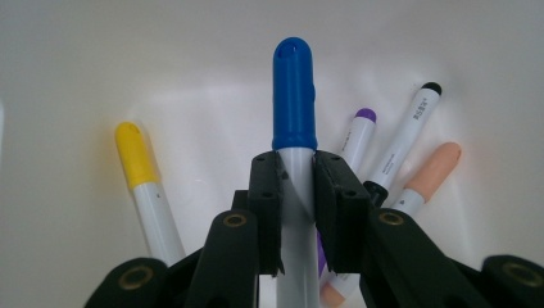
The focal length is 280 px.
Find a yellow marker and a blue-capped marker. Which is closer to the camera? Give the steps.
Yellow marker: at (157, 221), depth ≈ 17.7 cm
Blue-capped marker: at (293, 143), depth ≈ 9.1 cm
Comparison: 9.1 < 17.7
Answer: blue-capped marker
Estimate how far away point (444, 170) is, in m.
0.183
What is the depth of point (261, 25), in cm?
15.4
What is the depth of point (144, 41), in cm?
15.2
